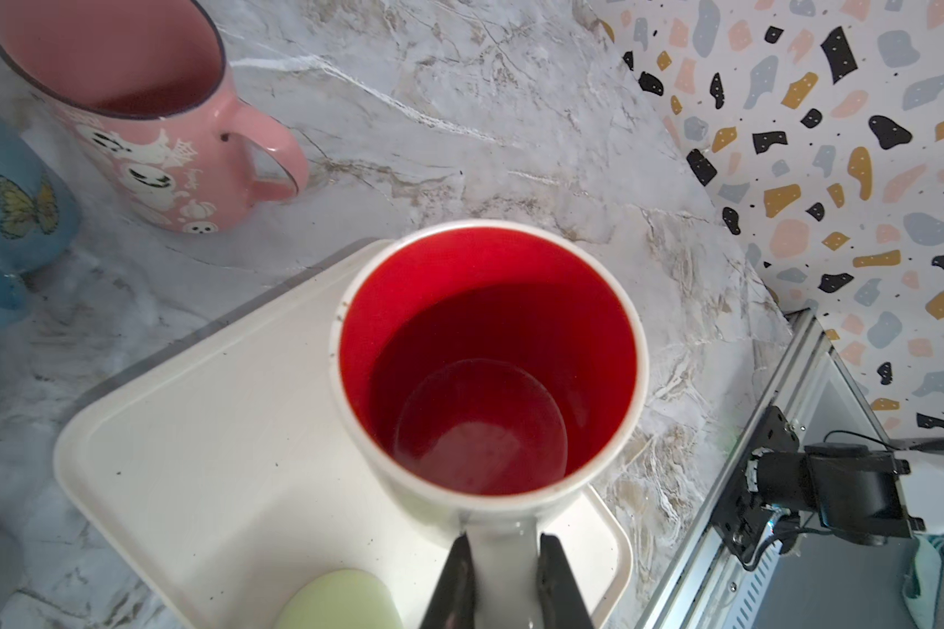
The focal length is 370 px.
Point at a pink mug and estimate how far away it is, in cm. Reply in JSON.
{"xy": [126, 63], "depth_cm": 21.5}
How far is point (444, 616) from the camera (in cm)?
6.2
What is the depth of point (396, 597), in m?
0.285
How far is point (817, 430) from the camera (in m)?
0.577
